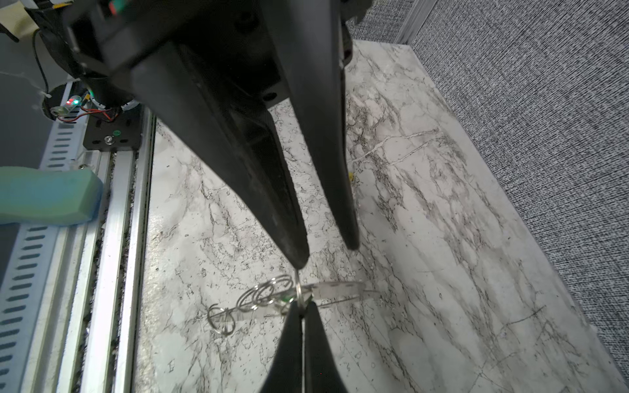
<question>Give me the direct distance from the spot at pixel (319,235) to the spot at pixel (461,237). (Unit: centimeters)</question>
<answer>28.0 centimeters.</answer>
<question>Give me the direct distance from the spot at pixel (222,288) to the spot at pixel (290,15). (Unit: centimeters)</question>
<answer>30.7 centimeters.</answer>
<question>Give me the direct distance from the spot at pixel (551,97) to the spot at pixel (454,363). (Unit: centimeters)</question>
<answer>51.5 centimeters.</answer>
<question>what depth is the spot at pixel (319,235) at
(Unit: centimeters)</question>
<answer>35.5 centimeters.</answer>
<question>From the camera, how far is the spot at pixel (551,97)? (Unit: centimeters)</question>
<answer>44.8 centimeters.</answer>
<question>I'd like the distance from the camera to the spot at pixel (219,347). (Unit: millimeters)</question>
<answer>263 millimeters.</answer>
